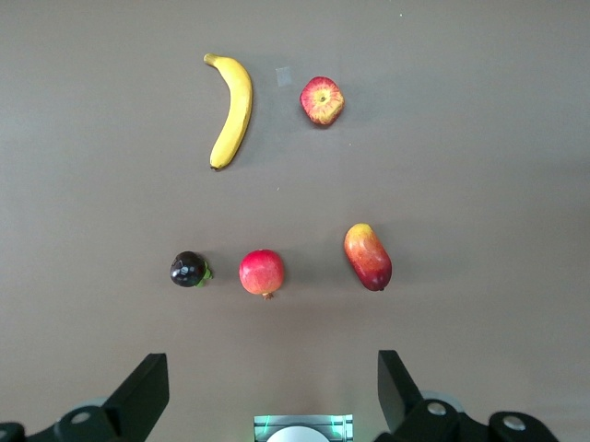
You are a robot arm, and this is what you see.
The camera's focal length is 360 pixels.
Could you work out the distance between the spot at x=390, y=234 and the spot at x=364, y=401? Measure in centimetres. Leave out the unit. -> 33.5
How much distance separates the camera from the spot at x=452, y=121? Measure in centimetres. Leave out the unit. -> 60.5
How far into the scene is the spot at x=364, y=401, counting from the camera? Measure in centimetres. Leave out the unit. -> 69.5
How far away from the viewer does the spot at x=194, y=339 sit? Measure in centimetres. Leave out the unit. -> 68.8
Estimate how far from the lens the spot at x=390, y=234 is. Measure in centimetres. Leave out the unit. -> 64.0
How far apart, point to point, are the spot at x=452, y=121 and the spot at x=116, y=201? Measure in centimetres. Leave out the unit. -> 61.1
